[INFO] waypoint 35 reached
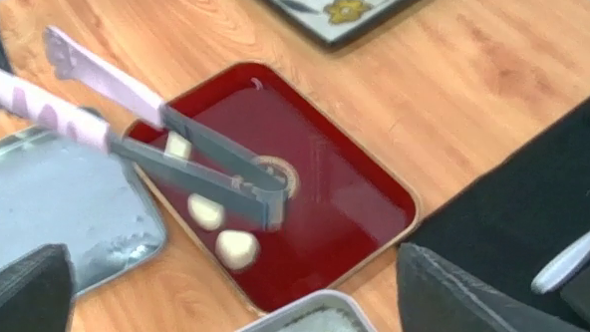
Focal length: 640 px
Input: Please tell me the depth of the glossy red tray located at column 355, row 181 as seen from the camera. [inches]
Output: That's 22.2 inches.
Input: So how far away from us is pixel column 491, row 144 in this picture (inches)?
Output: 23.3 inches.
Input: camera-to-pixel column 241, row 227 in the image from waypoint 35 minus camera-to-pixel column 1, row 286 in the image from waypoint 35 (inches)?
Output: Pixel column 241, row 227 in the image from waypoint 35 is 16.8 inches farther back.
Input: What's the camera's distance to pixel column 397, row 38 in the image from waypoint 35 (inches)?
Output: Estimated at 26.5 inches.
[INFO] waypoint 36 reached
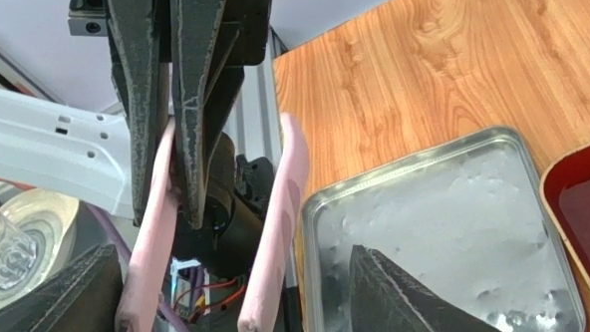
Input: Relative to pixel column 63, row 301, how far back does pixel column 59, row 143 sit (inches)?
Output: Pixel column 59, row 143 is farther by 12.8 inches.
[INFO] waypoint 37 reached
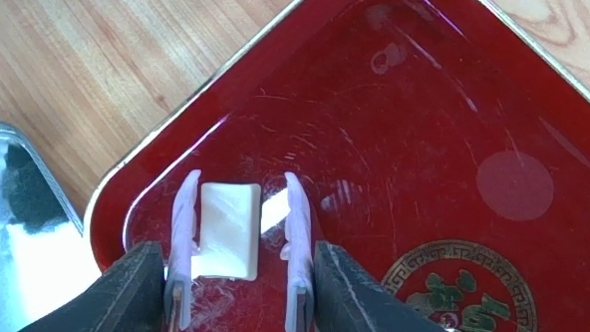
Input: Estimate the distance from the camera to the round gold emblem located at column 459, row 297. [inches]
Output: 9.1 inches, roughly.
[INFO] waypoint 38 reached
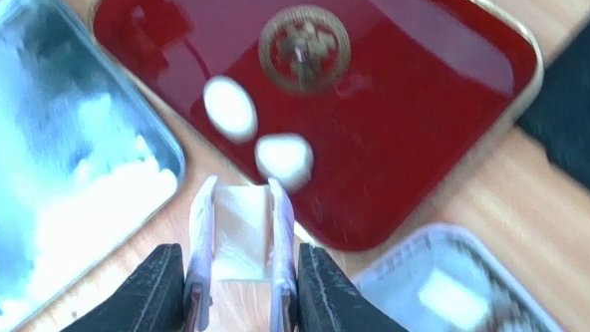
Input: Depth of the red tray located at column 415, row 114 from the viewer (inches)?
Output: I'd say 15.0 inches.
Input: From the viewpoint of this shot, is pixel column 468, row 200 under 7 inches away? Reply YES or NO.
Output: NO
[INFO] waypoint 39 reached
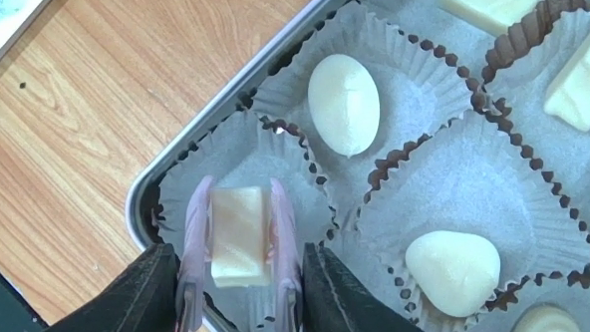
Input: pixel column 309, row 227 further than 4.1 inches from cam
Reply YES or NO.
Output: YES
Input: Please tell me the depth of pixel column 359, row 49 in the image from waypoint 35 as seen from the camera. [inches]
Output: 26.1 inches, roughly.
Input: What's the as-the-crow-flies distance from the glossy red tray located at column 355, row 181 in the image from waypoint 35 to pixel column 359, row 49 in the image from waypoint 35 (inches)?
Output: About 6.5 inches.
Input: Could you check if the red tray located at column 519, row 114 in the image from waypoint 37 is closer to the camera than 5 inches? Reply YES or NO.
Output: NO
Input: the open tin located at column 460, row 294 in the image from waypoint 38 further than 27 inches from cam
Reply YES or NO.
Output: NO
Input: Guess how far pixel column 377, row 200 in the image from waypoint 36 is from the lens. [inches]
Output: It's 21.1 inches away.
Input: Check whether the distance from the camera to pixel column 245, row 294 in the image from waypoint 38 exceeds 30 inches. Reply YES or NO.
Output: NO
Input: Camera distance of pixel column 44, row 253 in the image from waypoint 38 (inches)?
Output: Estimated at 14.9 inches.
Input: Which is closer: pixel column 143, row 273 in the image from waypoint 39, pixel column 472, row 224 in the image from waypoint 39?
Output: Pixel column 143, row 273 in the image from waypoint 39, I think.
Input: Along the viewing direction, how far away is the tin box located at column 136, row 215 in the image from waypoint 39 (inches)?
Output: I'd say 9.3 inches.
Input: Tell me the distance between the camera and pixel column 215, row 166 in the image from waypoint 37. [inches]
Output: About 9.7 inches from the camera.
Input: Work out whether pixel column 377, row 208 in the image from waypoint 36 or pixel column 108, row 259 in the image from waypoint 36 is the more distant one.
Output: I think pixel column 377, row 208 in the image from waypoint 36.
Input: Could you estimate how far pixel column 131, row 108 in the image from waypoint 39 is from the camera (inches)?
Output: Approximately 11.6 inches.
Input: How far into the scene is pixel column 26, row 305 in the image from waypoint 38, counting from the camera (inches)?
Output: Pixel column 26, row 305 in the image from waypoint 38 sits about 14.6 inches away.
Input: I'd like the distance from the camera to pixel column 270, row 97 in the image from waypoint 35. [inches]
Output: I'd say 24.5 inches.
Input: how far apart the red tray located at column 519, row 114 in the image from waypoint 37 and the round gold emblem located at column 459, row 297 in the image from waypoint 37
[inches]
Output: Around 2.7 inches.
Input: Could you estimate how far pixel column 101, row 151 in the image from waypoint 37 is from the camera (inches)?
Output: 10.0 inches from the camera.
